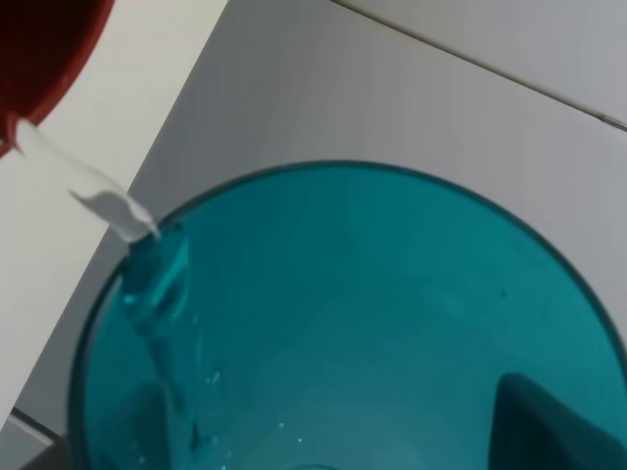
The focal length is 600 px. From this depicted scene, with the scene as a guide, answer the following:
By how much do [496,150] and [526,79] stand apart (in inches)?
1.99

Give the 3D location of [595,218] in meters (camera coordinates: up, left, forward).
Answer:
(0.011, -0.175, 0.376)

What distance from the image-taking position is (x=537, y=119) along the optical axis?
387mm

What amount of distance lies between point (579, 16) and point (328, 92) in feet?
0.562

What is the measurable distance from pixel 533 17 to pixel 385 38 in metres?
0.098

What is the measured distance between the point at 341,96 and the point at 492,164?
11.2 cm

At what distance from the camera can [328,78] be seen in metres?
0.415

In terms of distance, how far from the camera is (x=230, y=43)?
41.5 centimetres

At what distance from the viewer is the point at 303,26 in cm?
41.6

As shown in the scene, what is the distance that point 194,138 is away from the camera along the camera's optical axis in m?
0.417

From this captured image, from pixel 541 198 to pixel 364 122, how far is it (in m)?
0.126

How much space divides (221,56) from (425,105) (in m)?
0.144

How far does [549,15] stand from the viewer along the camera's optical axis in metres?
0.399

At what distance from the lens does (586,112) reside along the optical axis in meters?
0.383

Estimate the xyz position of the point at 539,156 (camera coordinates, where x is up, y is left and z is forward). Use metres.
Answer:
(0.052, -0.144, 0.386)

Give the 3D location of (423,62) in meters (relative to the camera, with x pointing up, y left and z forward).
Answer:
(0.118, -0.073, 0.405)

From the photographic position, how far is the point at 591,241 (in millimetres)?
376

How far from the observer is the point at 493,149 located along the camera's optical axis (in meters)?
0.393
